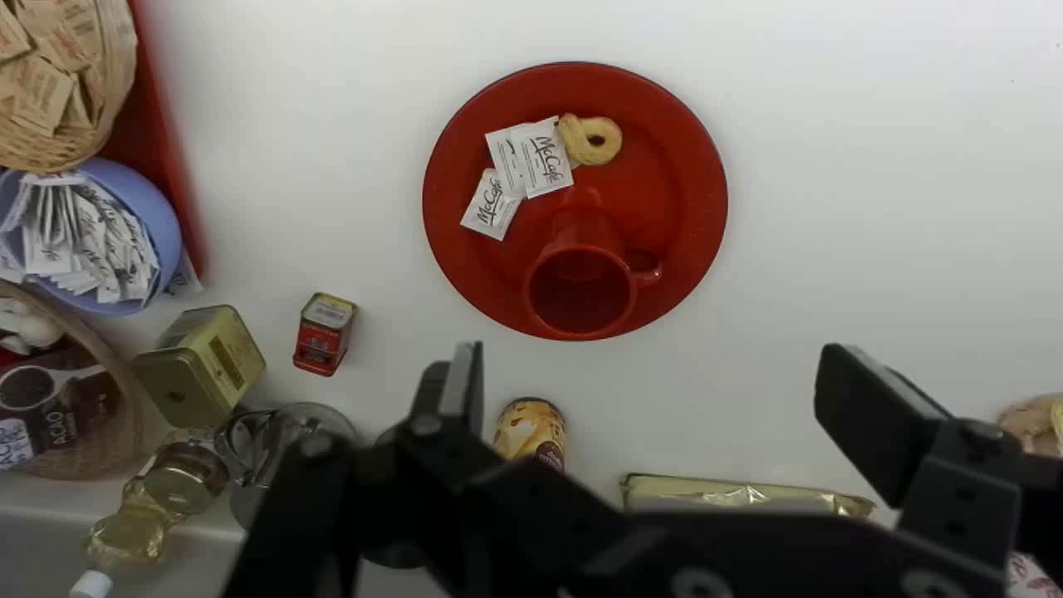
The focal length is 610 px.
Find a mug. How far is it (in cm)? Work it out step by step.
Location: (581, 283)
Edges: (543, 325), (618, 232)
Size in the image = sqrt((618 - 543)^2 + (325 - 232)^2) = 119 px
Physical size: about 9.6 cm
Distance = focal length * physical size / size in the image = 610 * 9.6 / 119 = 49.2 cm
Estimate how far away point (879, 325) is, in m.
0.551
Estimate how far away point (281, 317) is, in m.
0.612
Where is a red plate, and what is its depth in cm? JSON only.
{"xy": [698, 199], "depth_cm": 48.6}
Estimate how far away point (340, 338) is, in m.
0.569
